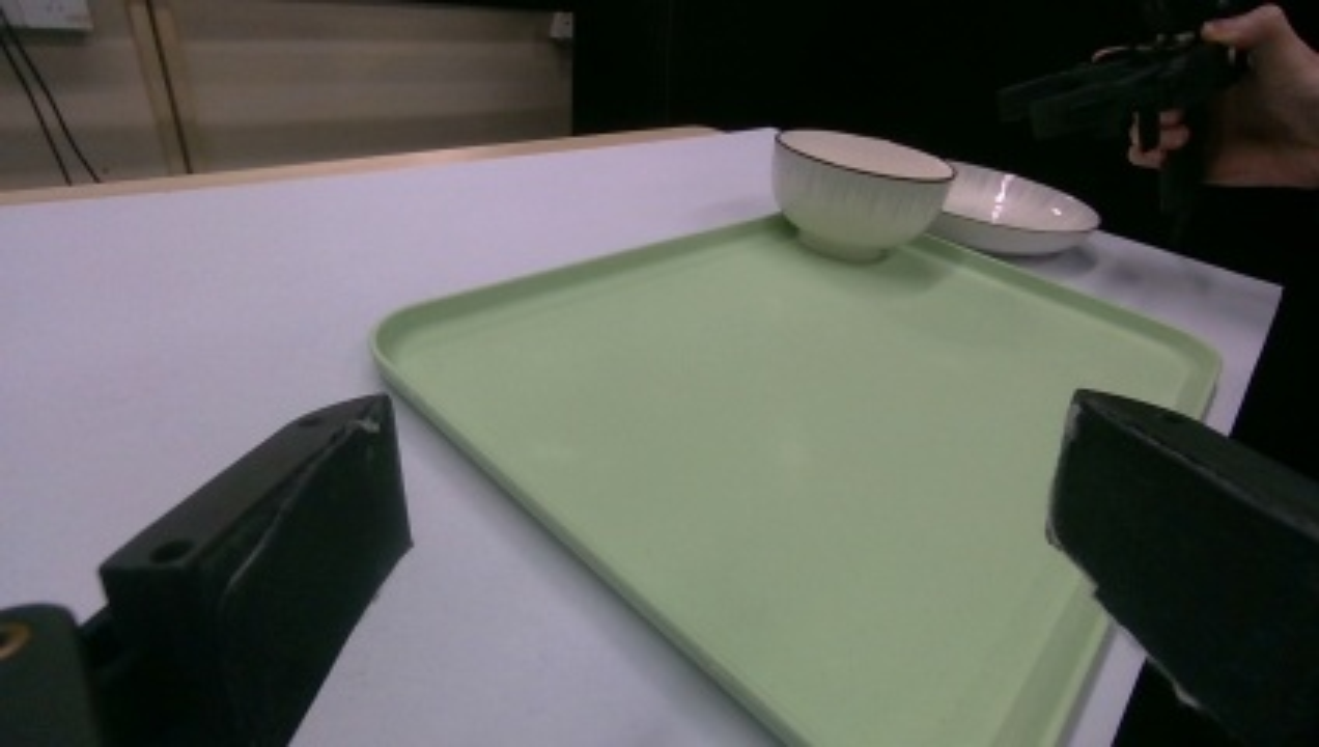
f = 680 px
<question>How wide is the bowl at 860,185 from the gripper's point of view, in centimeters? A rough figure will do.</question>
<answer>10 cm</answer>
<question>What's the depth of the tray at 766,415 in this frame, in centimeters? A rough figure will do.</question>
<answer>27 cm</answer>
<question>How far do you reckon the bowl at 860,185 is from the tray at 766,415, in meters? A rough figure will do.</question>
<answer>0.18 m</answer>
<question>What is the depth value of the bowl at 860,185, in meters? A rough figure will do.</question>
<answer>0.39 m</answer>
